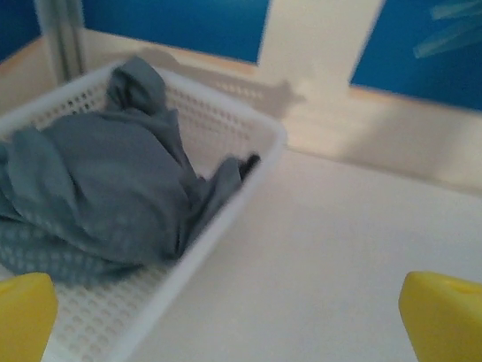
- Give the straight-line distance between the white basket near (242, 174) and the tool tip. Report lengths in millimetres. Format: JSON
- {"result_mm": 257}
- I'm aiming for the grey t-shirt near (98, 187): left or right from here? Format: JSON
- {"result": "left"}
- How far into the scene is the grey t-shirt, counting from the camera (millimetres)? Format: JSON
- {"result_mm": 318}
